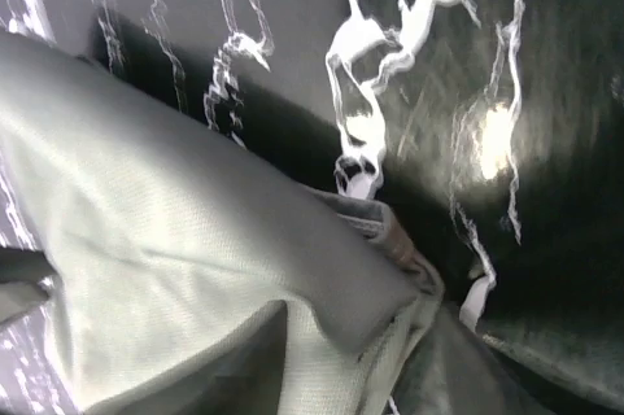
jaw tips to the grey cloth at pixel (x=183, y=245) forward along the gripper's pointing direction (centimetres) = 3.0
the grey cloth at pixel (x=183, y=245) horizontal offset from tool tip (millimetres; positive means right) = -61
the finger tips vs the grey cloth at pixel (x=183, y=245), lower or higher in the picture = lower
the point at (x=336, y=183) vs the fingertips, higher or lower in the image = higher
